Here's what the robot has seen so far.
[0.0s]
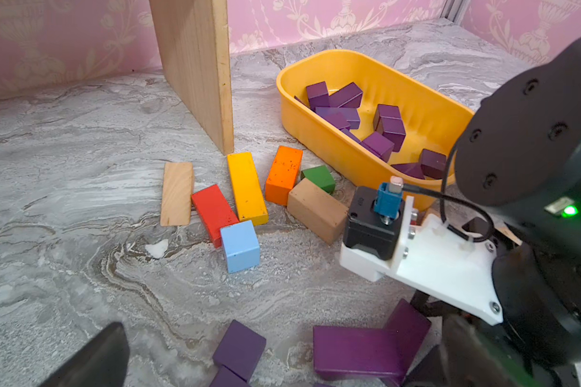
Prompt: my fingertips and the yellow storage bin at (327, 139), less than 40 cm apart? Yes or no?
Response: Yes

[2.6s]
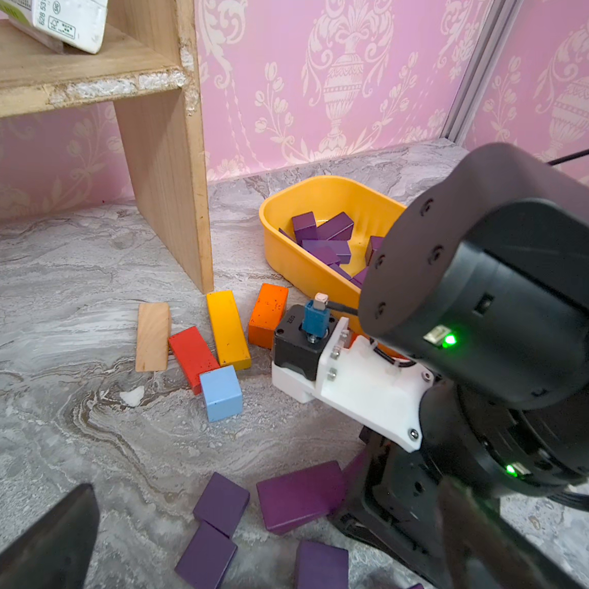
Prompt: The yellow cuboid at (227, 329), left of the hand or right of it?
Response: Left

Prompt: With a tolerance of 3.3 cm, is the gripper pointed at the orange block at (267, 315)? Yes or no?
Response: No

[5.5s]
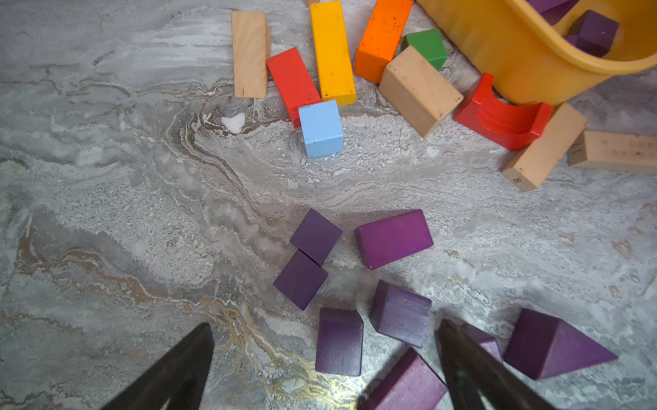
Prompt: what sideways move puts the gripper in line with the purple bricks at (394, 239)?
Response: Right 5.1 cm

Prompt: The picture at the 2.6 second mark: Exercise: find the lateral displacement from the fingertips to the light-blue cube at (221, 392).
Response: Left 3.9 cm

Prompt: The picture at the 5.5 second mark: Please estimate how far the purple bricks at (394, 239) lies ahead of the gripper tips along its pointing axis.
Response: 7.9 cm

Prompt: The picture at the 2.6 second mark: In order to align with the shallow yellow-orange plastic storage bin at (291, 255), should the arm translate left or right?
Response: Right

